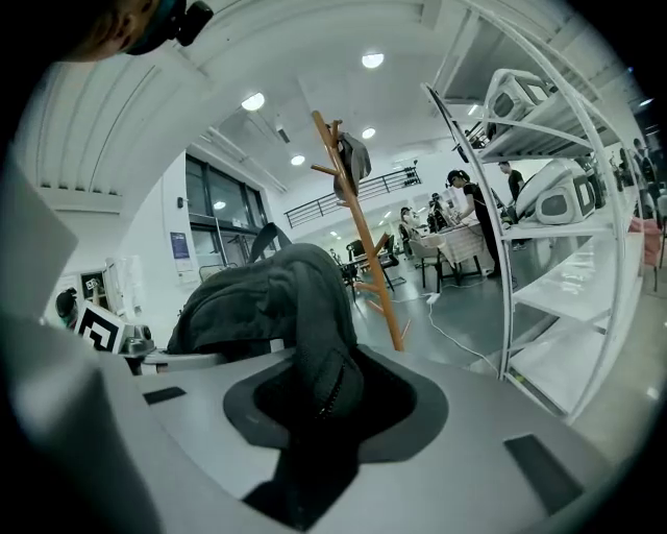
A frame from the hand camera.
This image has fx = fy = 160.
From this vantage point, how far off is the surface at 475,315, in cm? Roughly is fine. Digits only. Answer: 114
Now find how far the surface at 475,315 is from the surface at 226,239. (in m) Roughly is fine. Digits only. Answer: 4.76
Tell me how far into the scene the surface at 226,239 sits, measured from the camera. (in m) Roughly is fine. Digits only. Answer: 3.41
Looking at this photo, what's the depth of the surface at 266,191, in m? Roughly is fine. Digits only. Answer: 5.25
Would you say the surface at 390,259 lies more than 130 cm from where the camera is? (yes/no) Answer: Yes.
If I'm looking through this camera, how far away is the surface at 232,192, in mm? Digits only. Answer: 4063
